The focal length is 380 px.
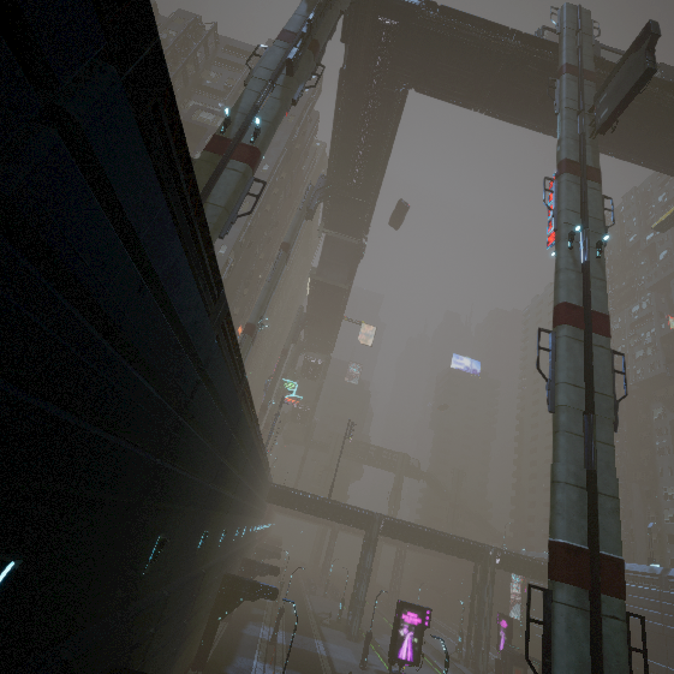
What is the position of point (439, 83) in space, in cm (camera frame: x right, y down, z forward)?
(802, -1978, 3018)

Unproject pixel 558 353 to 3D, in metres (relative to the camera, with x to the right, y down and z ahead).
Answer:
(8.53, 0.66, 14.48)

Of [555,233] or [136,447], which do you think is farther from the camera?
[555,233]

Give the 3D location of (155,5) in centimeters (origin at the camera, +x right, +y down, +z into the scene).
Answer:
(-2320, -4252, 5127)

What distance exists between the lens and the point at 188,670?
71.6 ft

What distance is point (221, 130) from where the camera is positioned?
55.5 ft

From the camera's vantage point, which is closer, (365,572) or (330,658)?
(330,658)

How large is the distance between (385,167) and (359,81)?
902 cm

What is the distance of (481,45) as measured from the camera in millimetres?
27305

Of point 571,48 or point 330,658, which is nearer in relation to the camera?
point 571,48

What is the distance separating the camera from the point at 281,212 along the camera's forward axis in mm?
56195

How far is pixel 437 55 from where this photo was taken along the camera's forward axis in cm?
2861

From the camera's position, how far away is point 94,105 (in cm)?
354

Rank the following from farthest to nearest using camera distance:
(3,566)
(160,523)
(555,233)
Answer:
(555,233), (160,523), (3,566)

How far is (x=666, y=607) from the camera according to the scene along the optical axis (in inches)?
1349

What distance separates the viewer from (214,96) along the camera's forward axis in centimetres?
4840

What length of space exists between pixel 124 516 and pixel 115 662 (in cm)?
444

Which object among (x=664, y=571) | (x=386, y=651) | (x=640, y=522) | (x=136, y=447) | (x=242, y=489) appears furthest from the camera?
(x=640, y=522)

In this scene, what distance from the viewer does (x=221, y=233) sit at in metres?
15.0

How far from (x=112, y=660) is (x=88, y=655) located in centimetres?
245

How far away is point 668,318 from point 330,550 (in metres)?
67.6

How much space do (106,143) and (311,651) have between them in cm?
3909

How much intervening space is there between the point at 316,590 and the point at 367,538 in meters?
29.1
